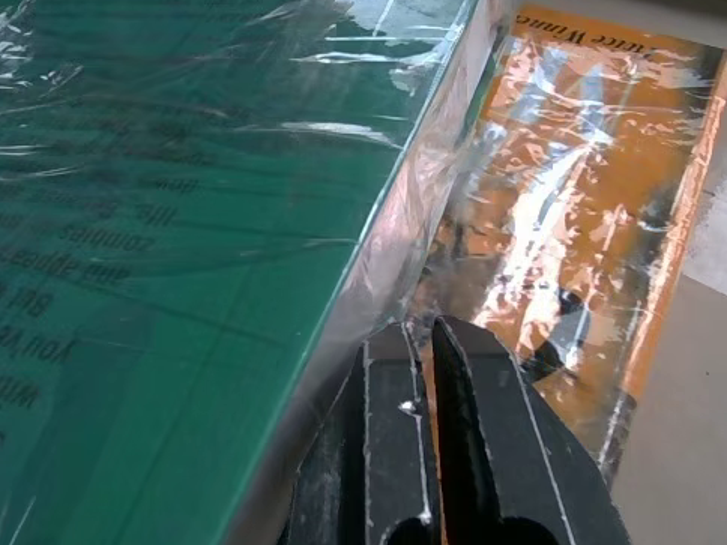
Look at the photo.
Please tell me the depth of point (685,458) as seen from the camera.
about 11.9 cm
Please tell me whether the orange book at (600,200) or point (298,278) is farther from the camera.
the orange book at (600,200)
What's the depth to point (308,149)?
about 10.4 cm
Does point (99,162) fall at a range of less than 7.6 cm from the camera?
nope
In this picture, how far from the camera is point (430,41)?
about 11.8 cm
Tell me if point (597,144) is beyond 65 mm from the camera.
yep
